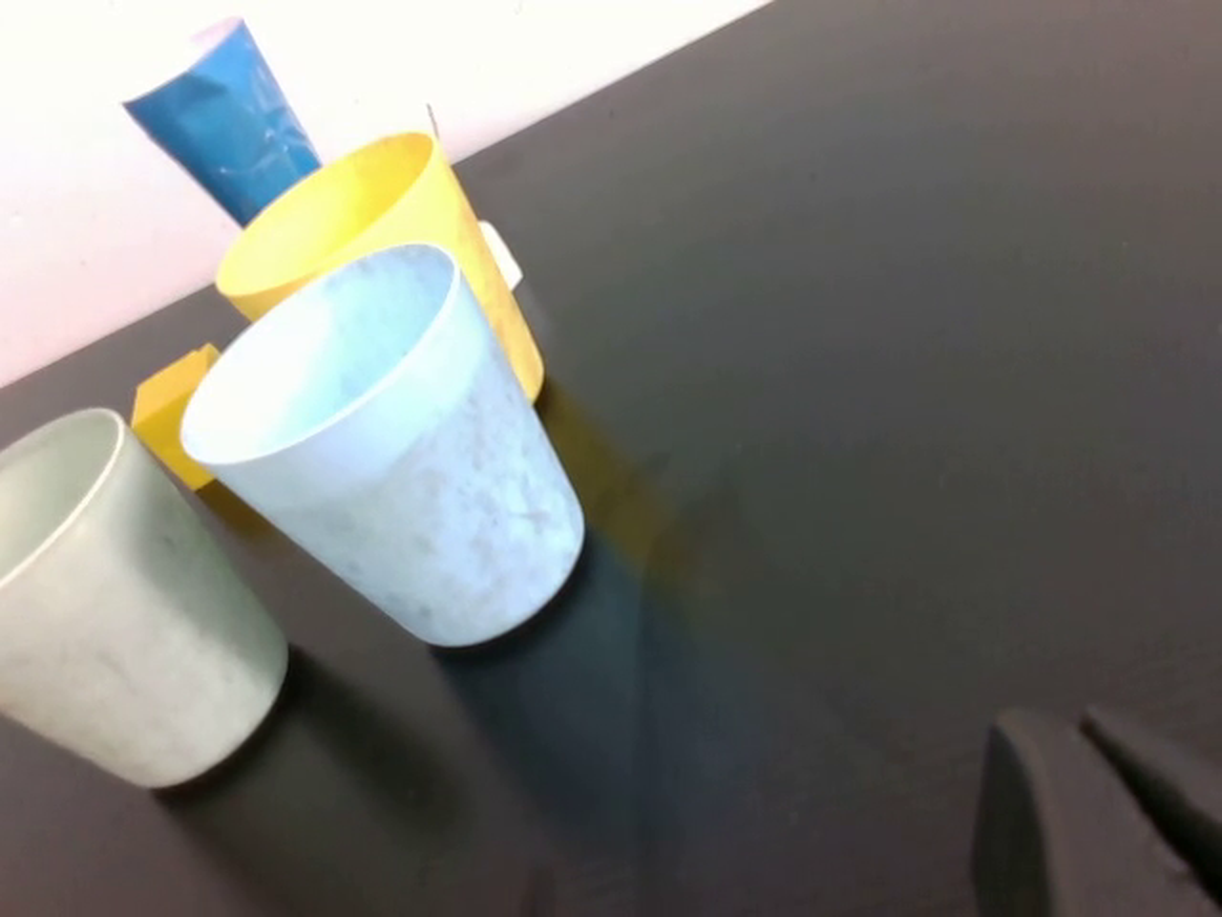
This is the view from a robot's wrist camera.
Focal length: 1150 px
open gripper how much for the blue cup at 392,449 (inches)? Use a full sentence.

To grasp the blue cup at 392,449, the gripper must open about 2.4 inches.

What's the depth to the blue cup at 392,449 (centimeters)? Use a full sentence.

The estimated depth of the blue cup at 392,449 from the camera is 23.3 centimeters.

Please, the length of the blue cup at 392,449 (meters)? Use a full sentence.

Measured along its longest side, the blue cup at 392,449 is about 0.099 meters.

